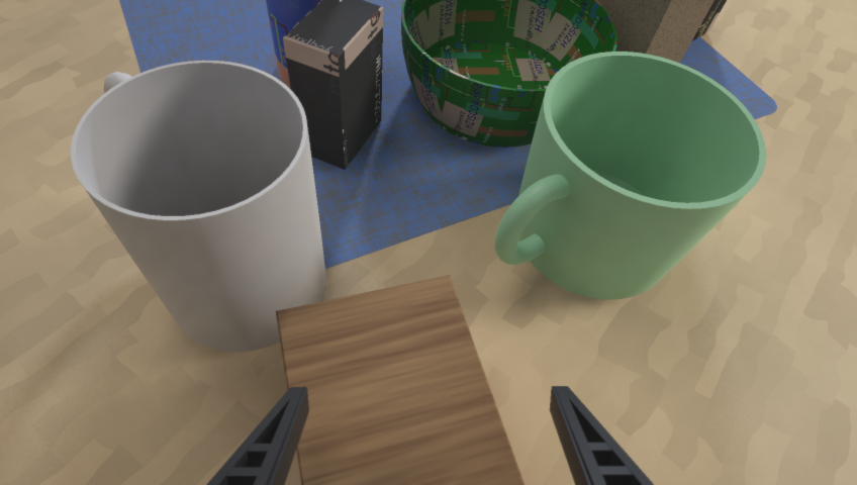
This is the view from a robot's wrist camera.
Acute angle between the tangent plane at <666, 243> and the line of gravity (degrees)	3 degrees
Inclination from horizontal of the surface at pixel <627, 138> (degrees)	87 degrees
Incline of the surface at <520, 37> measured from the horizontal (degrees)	67 degrees
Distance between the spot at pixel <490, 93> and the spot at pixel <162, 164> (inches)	6.1in
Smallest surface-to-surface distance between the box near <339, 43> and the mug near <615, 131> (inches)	3.5in
